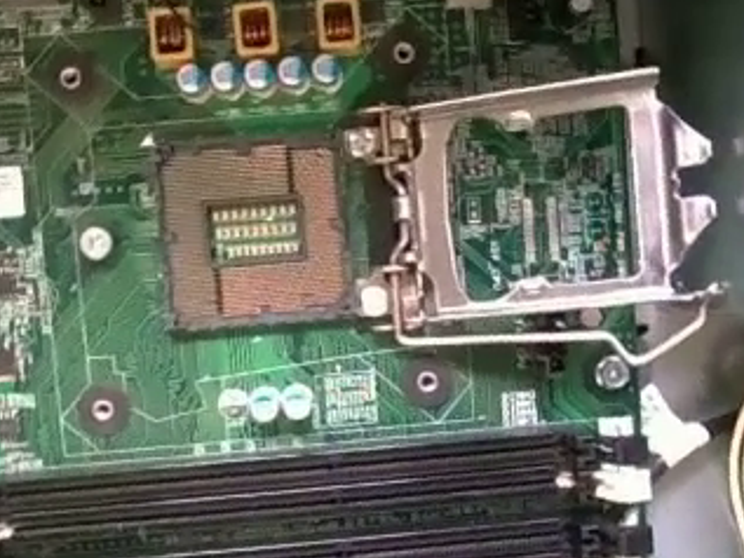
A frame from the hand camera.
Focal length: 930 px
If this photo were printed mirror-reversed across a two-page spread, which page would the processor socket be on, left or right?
right

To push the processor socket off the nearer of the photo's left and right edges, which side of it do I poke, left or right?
right

